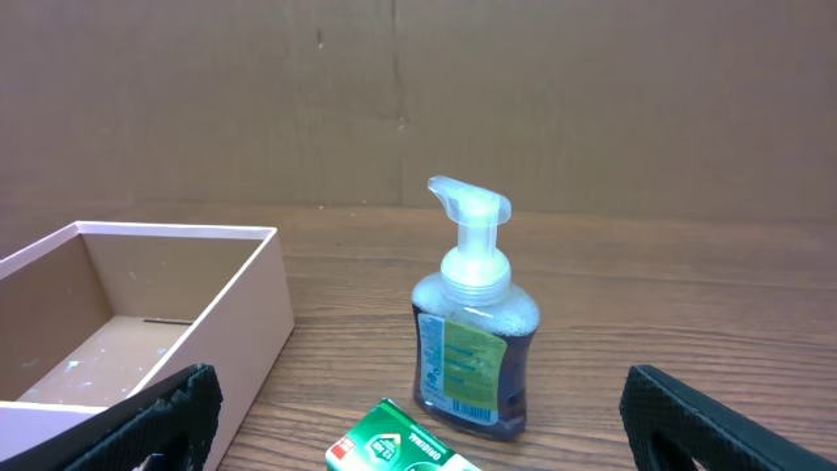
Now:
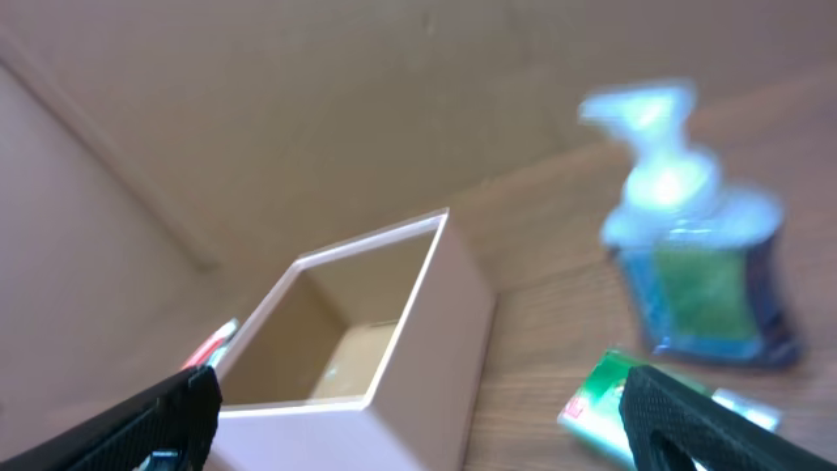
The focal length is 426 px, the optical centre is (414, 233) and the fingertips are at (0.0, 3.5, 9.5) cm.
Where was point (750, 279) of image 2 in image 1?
[504, 362]
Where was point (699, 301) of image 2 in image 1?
[466, 371]
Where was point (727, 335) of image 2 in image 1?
[478, 404]
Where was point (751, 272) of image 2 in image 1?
[507, 357]
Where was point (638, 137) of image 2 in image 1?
[465, 224]
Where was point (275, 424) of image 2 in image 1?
out of view
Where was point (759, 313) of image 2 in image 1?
[502, 391]
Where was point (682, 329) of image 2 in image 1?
[447, 391]
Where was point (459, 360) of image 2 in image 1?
[240, 379]
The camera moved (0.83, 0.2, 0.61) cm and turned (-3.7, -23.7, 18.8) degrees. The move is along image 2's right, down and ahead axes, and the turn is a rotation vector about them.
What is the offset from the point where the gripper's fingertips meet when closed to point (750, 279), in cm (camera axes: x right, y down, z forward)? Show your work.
Same point in image 1: (504, 362)
Lens distortion: small, but the shift is too small to rely on once the turn is undone
Depth by eye ≈ 20.4 cm
Right of the camera ≈ 16.3 cm
Down from the camera ≈ 2.2 cm
Offset = (right, down, depth) - fingertips = (16.3, 2.2, 20.4) - (0.0, 3.5, 9.5) = (16.3, -1.3, 10.9) cm
Between the fingers? no
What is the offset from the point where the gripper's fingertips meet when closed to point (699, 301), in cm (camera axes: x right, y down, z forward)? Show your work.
Same point in image 1: (466, 371)
Lens distortion: small, but the shift is too small to rely on once the turn is undone
Depth by eye ≈ 22.6 cm
Right of the camera ≈ 15.3 cm
Down from the camera ≈ 3.6 cm
Offset = (right, down, depth) - fingertips = (15.3, 3.6, 22.6) - (0.0, 3.5, 9.5) = (15.3, 0.1, 13.1) cm
Between the fingers? no
